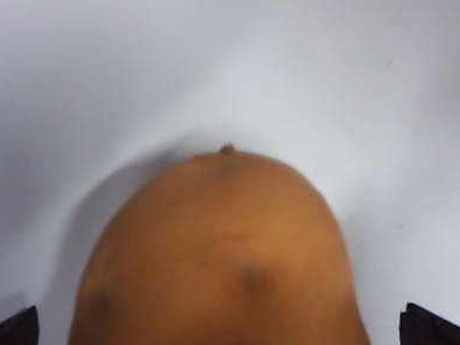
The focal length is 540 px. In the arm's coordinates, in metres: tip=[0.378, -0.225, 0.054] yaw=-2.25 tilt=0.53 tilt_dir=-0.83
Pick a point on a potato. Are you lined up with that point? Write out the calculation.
Potato: at (225, 333)
Spot straight below the gripper: (221, 324)
Offset right in the image ≈ -0.002 m
Offset up in the image ≈ 0.000 m
Image right, in the arm's axes = (cos(yaw), sin(yaw)) = (cos(-2.25), sin(-2.25)) = (-0.628, -0.778)
Image up, in the arm's axes = (-sin(yaw), cos(yaw)) = (0.778, -0.628)
Move = offset right * image right + offset up * image up = -0.002 * (-0.628, -0.778) + 0.000 * (0.778, -0.628) = (0.001, 0.002) m
Goal = tip + move = (0.378, -0.225) + (0.001, 0.002) = (0.379, -0.223) m
Distance to move = sqrt(0.001^2 + 0.002^2) = 0.002 m
Lined up (within 0.02 m)? 0.002 < 0.02, so yes
